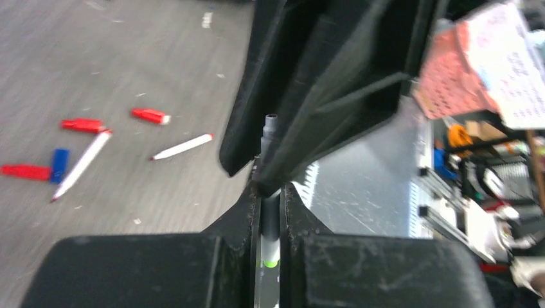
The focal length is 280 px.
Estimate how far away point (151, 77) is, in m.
0.348
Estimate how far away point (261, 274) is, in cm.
38.2
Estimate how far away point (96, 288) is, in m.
0.031
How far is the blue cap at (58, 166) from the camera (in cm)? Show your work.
Real size: about 3.3 cm
Opposite edges: (55, 183), (62, 148)
Size in the image = sqrt((62 - 55)^2 + (183 - 148)^2) = 36 px
Depth = focal length * real size / size in the image = 280 * 3.3 / 36 = 25.7 cm
